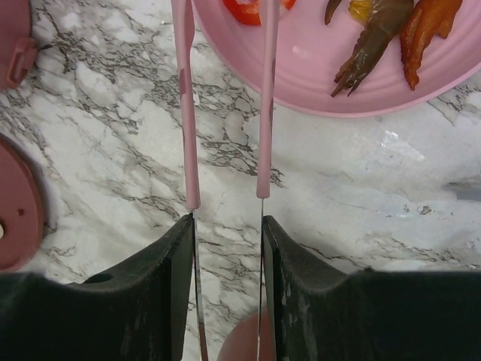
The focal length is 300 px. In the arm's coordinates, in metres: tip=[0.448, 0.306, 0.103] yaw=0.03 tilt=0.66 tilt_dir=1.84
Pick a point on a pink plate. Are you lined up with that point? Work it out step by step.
Pink plate: at (313, 49)
Spot straight below the gripper: (255, 183)
Gap right in the image ≈ 0.040 m
Gap up in the image ≈ 0.093 m
Image right, in the arm's axes = (cos(yaw), sin(yaw)) = (cos(0.03), sin(0.03)) = (1.000, 0.030)
Image up, in the arm's axes = (-sin(yaw), cos(yaw)) = (-0.030, 1.000)
Move = gap right × image right + gap up × image up = 0.040 × (1.000, 0.030) + 0.093 × (-0.030, 1.000) = (0.037, 0.094) m
Goal = tip + move = (0.448, 0.306) + (0.037, 0.094) = (0.485, 0.400) m
Length of the move = √(0.037² + 0.094²) = 0.101 m
Lined up (within 0.02 m)? 0.101 ≥ 0.02, so no
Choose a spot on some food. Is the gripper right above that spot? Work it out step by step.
Food: at (431, 19)
Spot straight below the gripper: (255, 183)
Gap right in the image ≈ 0.102 m
Gap up in the image ≈ 0.101 m
Image right, in the arm's axes = (cos(yaw), sin(yaw)) = (cos(0.03), sin(0.03)) = (1.000, 0.030)
Image up, in the arm's axes = (-sin(yaw), cos(yaw)) = (-0.030, 1.000)
Move = gap right × image right + gap up × image up = 0.102 × (1.000, 0.030) + 0.101 × (-0.030, 1.000) = (0.099, 0.104) m
Goal = tip + move = (0.448, 0.306) + (0.099, 0.104) = (0.547, 0.410) m
Length of the move = √(0.099² + 0.104²) = 0.144 m
Lined up (within 0.02 m)? 0.144 ≥ 0.02, so no
